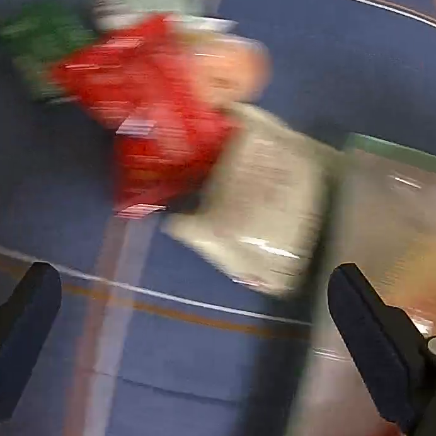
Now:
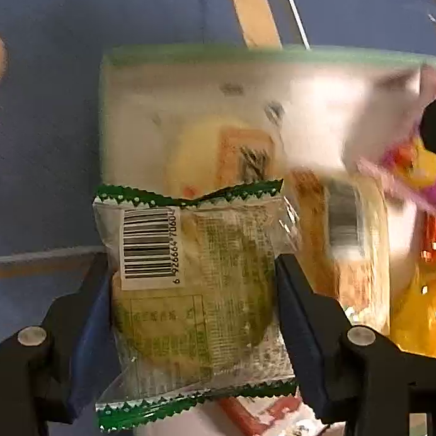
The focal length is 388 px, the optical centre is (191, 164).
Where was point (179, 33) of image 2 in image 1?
[412, 124]
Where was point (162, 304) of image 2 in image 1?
hidden
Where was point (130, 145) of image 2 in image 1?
[371, 237]
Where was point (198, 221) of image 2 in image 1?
out of view
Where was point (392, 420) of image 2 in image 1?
on the gripper
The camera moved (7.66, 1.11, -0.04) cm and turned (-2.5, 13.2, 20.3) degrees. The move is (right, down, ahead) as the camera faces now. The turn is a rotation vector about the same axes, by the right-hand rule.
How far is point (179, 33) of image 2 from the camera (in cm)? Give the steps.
Same point in image 1: (412, 124)
Lens distortion: too large to triangulate
Estimated depth ~ 23.8 cm
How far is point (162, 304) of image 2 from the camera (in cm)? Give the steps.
Same point in image 1: hidden, so can't triangulate
Estimated depth ~ 10.1 cm
